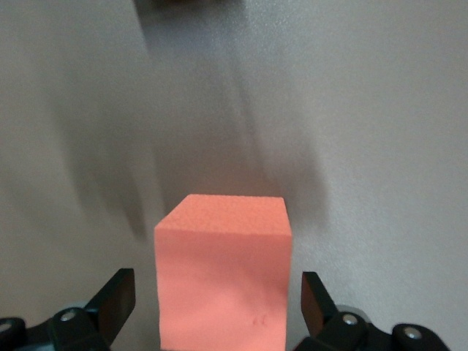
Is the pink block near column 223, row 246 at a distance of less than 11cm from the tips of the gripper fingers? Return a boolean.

True

